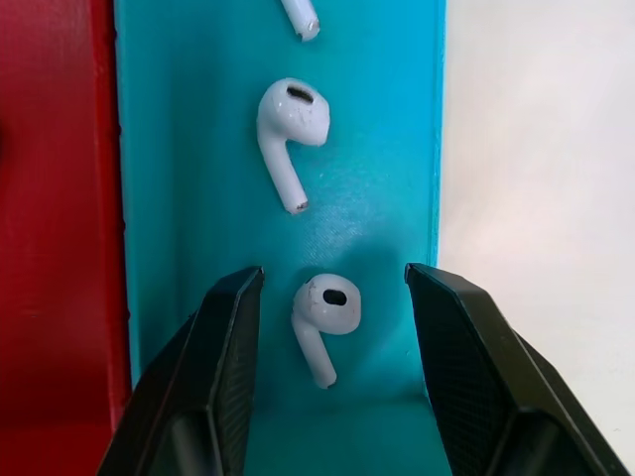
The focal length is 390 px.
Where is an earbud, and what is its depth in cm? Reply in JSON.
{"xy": [327, 302], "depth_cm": 10.5}
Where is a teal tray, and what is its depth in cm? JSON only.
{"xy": [393, 73], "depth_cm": 11.1}
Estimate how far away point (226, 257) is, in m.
0.107
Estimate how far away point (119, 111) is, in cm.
7.2
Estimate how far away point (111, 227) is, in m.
0.072
